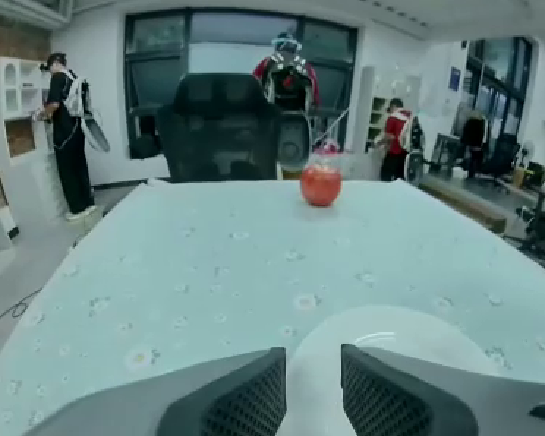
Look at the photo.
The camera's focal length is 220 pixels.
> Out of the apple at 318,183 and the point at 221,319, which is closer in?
the point at 221,319
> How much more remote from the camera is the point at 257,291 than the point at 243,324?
around 3.6 cm
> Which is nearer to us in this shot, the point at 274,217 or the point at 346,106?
the point at 274,217
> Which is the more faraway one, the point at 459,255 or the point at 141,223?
the point at 141,223
